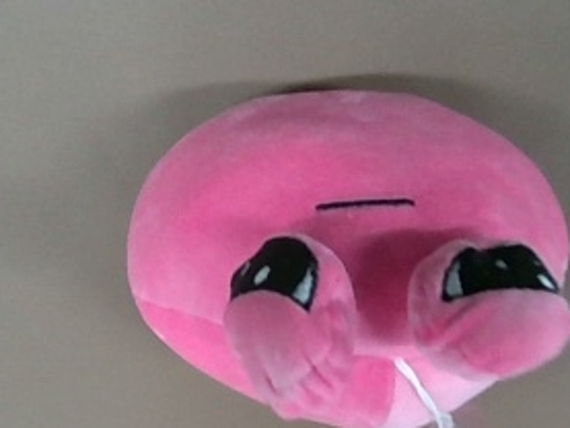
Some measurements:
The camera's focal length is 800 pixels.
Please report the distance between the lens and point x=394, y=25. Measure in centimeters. Somewhere near 38.8 centimeters.
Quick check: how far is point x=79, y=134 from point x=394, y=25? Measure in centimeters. Roughly 16.3 centimeters in a straight line.
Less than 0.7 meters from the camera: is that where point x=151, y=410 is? Yep.
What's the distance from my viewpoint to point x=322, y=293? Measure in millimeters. Approximately 245 millimeters.
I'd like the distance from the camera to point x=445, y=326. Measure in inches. 9.3 inches, roughly.
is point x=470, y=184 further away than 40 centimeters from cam Nope.
